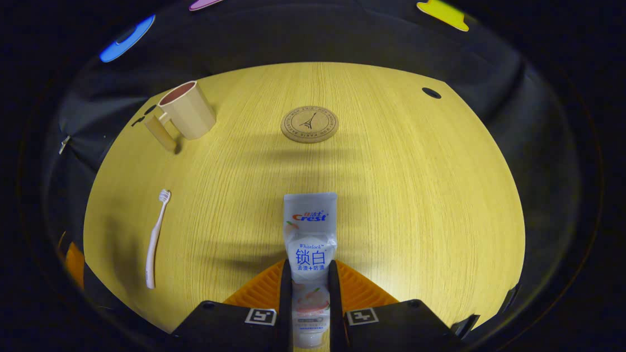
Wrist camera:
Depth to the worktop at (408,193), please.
20.8 centimeters
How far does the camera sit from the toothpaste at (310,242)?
12.2 centimeters
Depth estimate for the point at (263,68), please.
41.7 centimeters
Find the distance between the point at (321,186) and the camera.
21.6 centimeters
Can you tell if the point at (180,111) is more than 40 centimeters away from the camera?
nope
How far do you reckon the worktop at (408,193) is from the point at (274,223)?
17.1 centimeters
